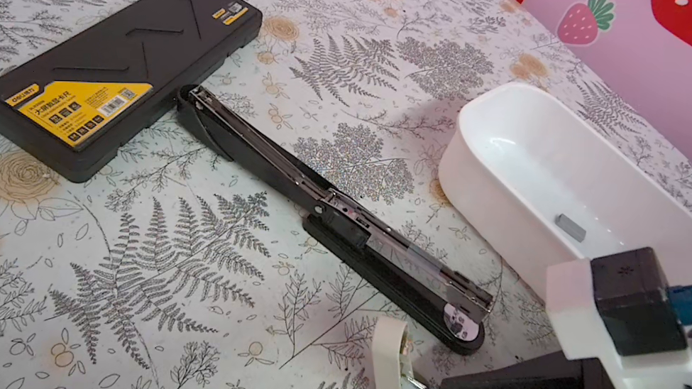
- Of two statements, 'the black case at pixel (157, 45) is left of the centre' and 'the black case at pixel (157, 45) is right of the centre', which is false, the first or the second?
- The second.
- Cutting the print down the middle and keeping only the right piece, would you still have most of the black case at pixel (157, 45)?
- No.
